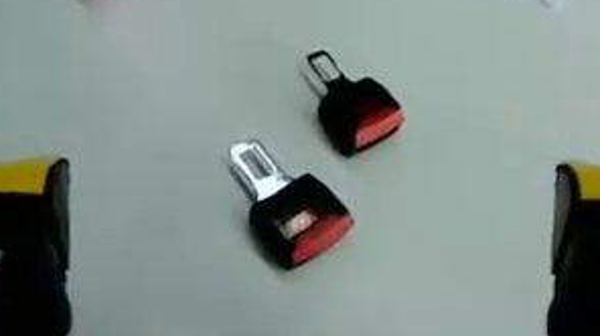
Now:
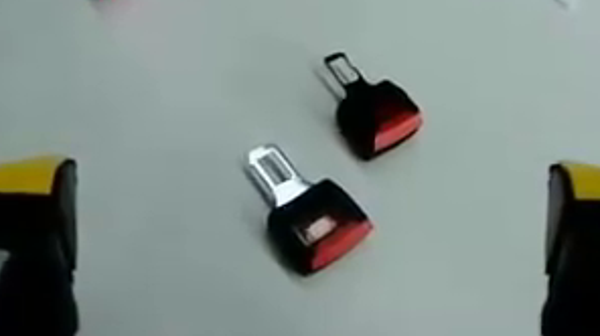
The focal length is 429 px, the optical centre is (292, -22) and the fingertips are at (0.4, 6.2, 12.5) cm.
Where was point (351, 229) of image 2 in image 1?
[332, 224]
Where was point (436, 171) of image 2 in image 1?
[422, 166]
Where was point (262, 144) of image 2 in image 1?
[244, 140]
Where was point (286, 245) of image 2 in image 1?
[269, 240]
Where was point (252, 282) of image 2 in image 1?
[237, 277]
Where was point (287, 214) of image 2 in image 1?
[268, 209]
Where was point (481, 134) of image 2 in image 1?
[465, 131]
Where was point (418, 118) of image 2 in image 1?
[400, 115]
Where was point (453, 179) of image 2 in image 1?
[436, 175]
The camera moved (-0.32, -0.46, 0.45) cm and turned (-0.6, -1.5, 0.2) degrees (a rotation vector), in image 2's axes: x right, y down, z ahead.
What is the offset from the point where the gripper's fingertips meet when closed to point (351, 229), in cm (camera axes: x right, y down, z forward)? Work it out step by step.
In image 1: (332, 224)
Lens distortion: too large to triangulate
Depth by eye ~ 21.2 cm
Right of the camera ~ 3.3 cm
Down from the camera ~ 14.3 cm
Offset = (right, down, depth) - fingertips = (3.3, 14.3, 21.2) - (0.4, 6.2, 12.5) = (2.9, 8.1, 8.7) cm
Between the fingers? no
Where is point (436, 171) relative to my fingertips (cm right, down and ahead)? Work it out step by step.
In image 1: (422, 166)
Lens distortion: too large to triangulate
Depth by eye ~ 27.4 cm
Right of the camera ~ 10.4 cm
Down from the camera ~ 13.9 cm
Offset = (right, down, depth) - fingertips = (10.4, 13.9, 27.4) - (0.4, 6.2, 12.5) = (10.0, 7.7, 14.9) cm
Between the fingers? no
